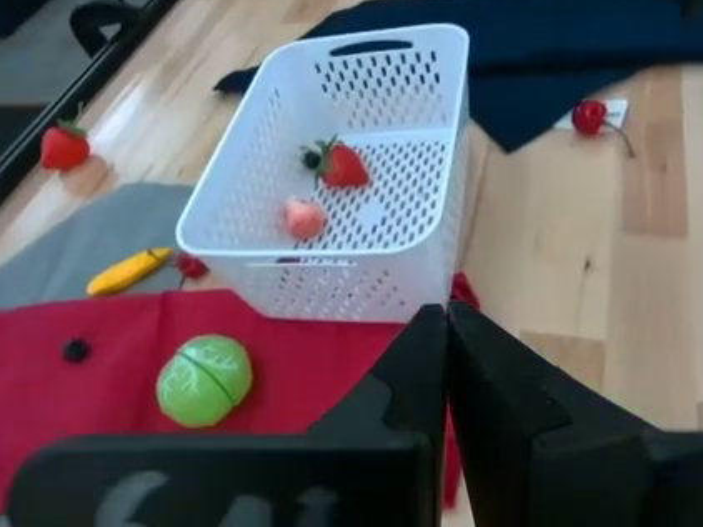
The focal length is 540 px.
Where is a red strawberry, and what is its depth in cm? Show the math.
Pixel: (65, 149)
Endpoints: (64, 120), (64, 169)
Size in the image = 169 - 120 = 49 px
Physical size ≈ 4.5 cm
Distance = focal length × physical size / size in the image = 540 × 4.5 / 49 = 49.6 cm
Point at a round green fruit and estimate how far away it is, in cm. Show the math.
Pixel: (207, 376)
Endpoints: (168, 416), (238, 346)
Size in the image = √((238 - 168)² + (416 - 346)²) = 99 px
Physical size ≈ 5.1 cm
Distance = focal length × physical size / size in the image = 540 × 5.1 / 99 = 27.8 cm
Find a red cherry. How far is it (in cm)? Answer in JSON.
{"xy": [592, 110], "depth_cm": 38.6}
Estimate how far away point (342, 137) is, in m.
0.439
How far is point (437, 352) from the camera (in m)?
0.081
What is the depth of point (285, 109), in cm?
39.5
